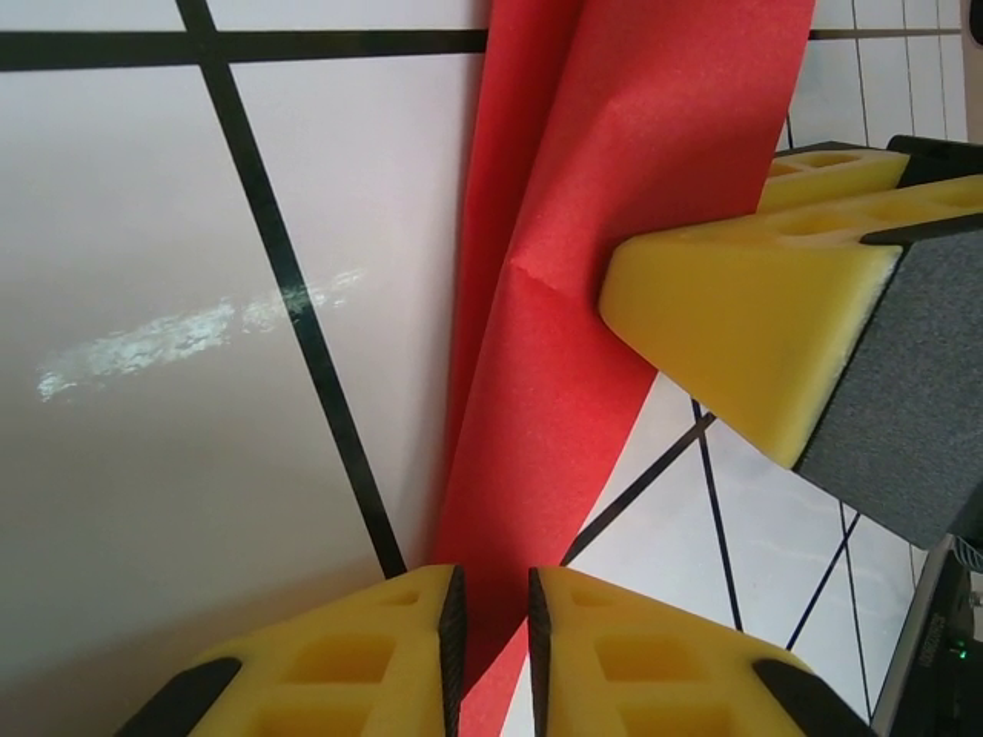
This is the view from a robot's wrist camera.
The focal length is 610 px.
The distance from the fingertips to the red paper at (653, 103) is 0.08 m.
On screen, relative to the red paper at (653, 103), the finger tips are lower.
